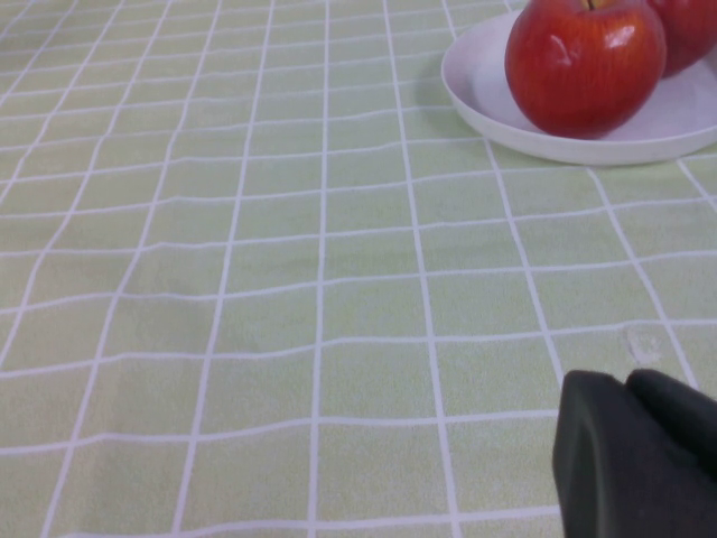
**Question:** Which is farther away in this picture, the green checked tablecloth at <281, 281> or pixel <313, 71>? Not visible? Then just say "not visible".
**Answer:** Pixel <313, 71>.

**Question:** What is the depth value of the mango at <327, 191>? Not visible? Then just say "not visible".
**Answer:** not visible

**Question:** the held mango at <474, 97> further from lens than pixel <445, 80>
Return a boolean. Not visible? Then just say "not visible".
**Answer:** not visible

